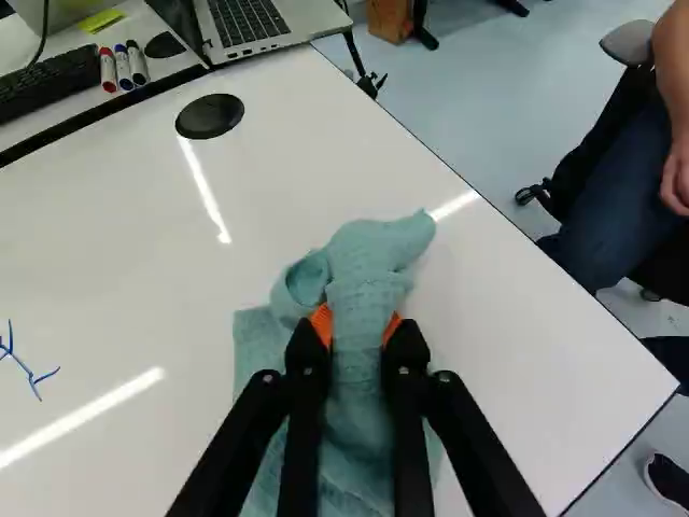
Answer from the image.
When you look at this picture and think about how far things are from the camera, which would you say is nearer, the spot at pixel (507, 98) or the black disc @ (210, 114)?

the black disc @ (210, 114)

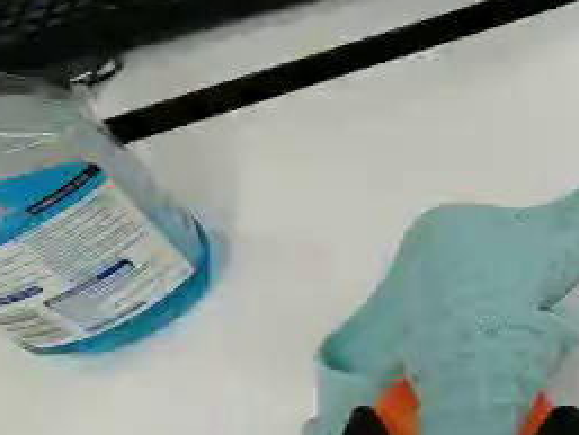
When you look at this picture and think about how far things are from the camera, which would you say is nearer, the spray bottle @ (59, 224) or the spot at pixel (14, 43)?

the spray bottle @ (59, 224)

